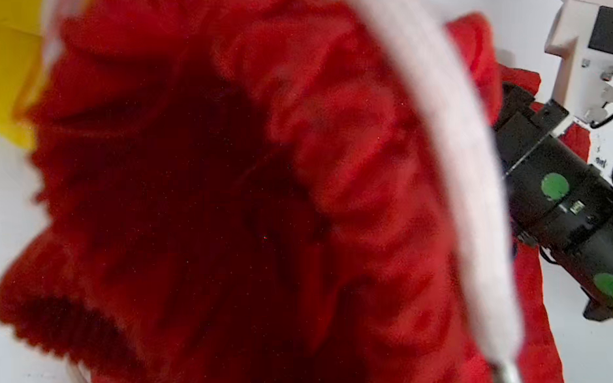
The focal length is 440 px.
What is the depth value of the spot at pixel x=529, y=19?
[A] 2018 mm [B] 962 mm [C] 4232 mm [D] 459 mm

[D] 459 mm

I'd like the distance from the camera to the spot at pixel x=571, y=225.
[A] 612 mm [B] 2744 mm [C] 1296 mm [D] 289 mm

[D] 289 mm

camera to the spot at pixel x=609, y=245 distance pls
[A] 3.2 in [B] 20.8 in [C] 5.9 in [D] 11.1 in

[D] 11.1 in

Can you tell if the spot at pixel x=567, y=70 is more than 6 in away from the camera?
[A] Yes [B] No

[A] Yes

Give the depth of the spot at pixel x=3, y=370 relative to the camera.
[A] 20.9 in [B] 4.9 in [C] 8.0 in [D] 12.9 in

[C] 8.0 in

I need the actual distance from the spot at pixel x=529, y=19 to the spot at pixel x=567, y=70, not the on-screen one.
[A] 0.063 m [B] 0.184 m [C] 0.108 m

[B] 0.184 m

